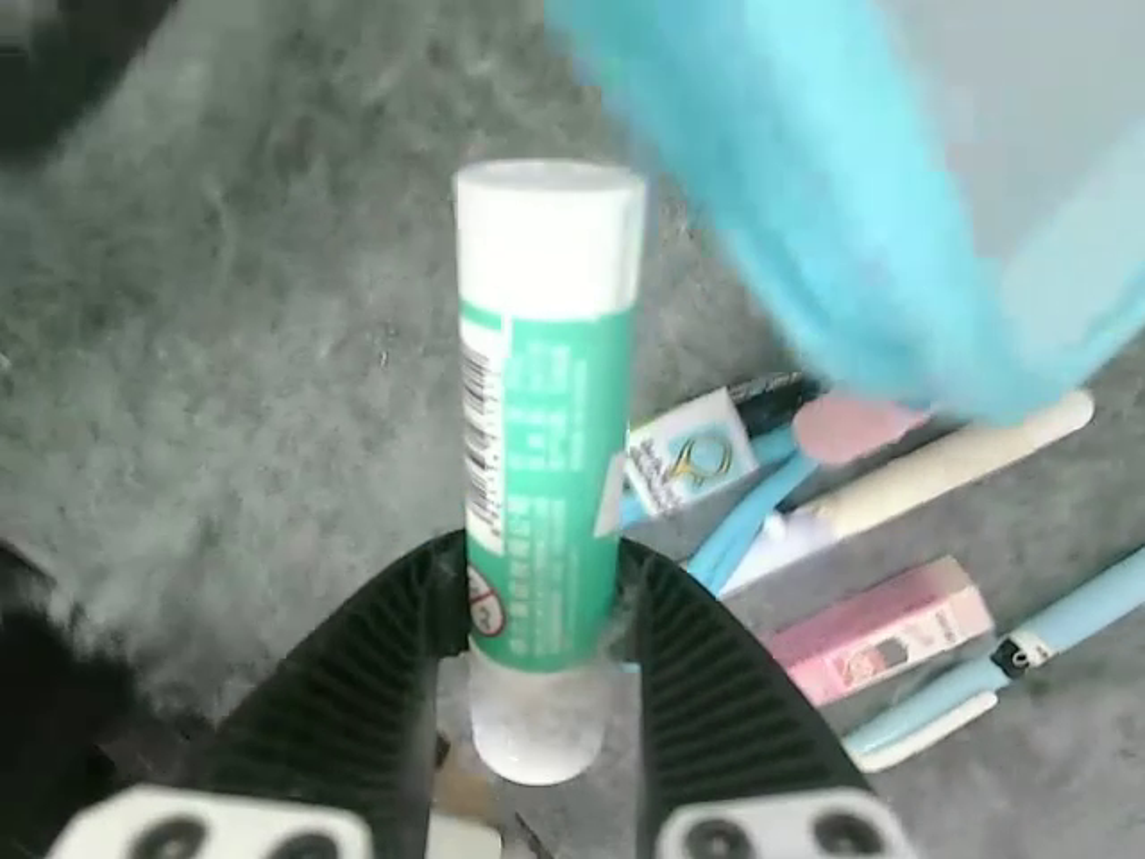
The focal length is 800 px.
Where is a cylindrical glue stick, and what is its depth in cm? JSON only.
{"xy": [546, 412], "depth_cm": 9.9}
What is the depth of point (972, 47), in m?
0.161
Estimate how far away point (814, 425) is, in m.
0.186
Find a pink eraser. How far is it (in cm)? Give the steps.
Pixel: (890, 627)
Endpoints: (862, 593), (898, 672)
Size in the image = sqrt((898 - 862)^2 + (672 - 593)^2) = 87 px
Real size ≈ 2.2 cm
Distance from the camera = focal length * real size / size in the image = 800 * 2.2 / 87 = 20.2 cm
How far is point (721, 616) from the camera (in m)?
0.110
